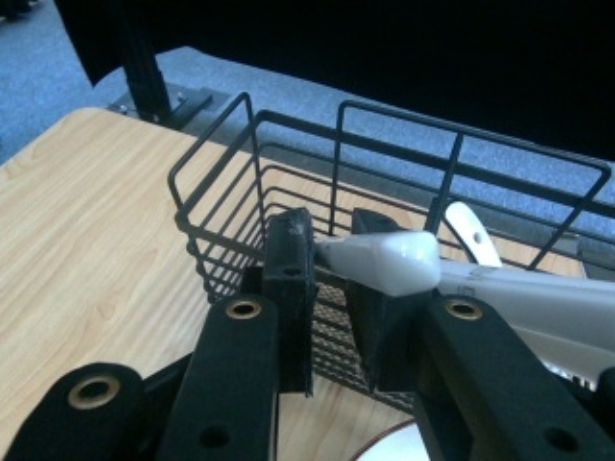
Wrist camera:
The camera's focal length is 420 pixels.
In this image, the depth of the surface at (173, 171) is roughly 0.5 feet.
From the lens, the surface at (45, 97) is about 4.9 feet away.
The estimated distance from the surface at (33, 97) to the surface at (225, 72) is 2.3 feet.
Relative to the camera, the surface at (225, 72) sits at a depth of 5.3 feet.
From the viewpoint of this photo, the surface at (281, 52) is 4.0 feet away.
